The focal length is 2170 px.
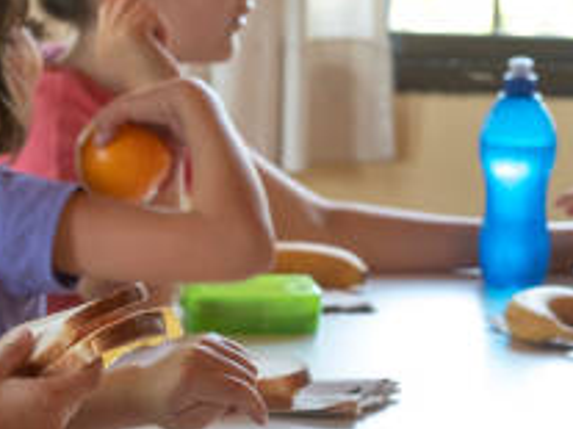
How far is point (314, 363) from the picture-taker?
2.35m

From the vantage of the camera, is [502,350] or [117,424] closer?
[117,424]

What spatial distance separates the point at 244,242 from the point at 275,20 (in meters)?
1.59

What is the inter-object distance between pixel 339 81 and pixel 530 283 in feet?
3.49

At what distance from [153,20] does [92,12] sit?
108 millimetres

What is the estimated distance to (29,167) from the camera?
282 centimetres

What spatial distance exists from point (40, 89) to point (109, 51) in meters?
0.10

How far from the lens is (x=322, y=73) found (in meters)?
4.01

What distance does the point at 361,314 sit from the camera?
2745 mm

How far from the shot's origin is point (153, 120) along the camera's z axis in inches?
97.6

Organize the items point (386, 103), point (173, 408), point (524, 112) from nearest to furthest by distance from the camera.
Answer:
point (173, 408) < point (524, 112) < point (386, 103)

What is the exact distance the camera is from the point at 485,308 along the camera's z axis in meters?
2.81

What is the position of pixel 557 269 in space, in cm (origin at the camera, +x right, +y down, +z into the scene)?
(40, 8, 318)

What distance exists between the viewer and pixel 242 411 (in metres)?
1.82

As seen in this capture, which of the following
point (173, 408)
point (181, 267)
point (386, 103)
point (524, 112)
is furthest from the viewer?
point (386, 103)

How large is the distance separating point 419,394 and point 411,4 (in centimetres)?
211

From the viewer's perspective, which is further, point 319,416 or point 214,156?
point 214,156

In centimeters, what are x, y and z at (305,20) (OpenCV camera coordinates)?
(4, -35, 396)

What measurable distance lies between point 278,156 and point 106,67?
3.87ft

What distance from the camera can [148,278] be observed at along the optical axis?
2358mm

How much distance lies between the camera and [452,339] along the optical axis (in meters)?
2.55

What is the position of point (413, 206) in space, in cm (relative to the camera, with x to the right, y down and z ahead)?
(24, -2, 412)
